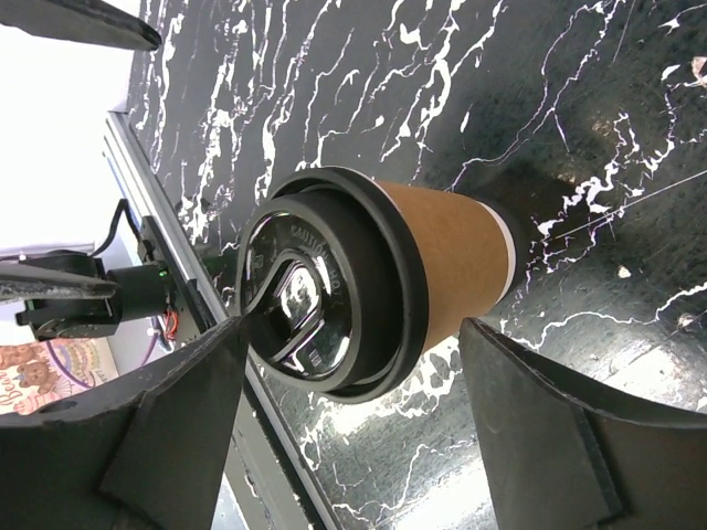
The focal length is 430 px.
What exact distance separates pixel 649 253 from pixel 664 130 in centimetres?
4.6

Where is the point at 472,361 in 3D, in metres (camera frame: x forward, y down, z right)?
(0.136, 0.029, 0.036)

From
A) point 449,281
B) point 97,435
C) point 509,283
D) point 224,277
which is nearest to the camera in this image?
point 97,435

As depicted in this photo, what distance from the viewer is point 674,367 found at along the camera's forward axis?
0.166m

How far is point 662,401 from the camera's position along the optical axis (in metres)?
0.170

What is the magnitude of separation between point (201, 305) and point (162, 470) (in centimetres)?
41.5

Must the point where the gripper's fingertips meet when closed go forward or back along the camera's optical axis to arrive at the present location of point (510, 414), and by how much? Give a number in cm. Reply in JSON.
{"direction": "back", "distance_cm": 4.8}

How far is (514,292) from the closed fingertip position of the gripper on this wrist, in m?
0.099

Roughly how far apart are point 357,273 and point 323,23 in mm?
225

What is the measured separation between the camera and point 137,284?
48.1cm

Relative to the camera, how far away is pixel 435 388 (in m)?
0.254

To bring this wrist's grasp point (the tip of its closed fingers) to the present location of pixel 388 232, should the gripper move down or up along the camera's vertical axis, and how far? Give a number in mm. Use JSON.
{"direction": "up", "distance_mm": 31}

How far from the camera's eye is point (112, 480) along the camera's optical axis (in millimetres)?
67

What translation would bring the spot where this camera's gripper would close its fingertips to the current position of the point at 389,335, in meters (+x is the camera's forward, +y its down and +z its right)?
(-0.010, 0.002, 0.012)

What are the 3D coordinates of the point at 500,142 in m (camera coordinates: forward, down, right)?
(0.205, -0.060, 0.068)

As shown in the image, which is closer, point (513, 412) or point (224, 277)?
point (513, 412)

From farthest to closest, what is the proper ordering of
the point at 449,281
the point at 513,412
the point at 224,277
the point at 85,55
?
the point at 85,55, the point at 224,277, the point at 449,281, the point at 513,412

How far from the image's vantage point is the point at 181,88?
449 millimetres

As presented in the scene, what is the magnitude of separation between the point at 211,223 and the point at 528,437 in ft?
1.319

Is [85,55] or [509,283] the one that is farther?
[85,55]

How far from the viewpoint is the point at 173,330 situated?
52.1 centimetres

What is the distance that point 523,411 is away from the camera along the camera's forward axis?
0.309ft

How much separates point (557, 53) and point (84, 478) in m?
0.212

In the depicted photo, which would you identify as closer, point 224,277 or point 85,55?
point 224,277

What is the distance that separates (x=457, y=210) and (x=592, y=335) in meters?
0.081

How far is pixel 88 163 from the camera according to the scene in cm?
69.1

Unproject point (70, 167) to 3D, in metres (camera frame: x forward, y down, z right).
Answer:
(0.677, -0.162, -0.455)
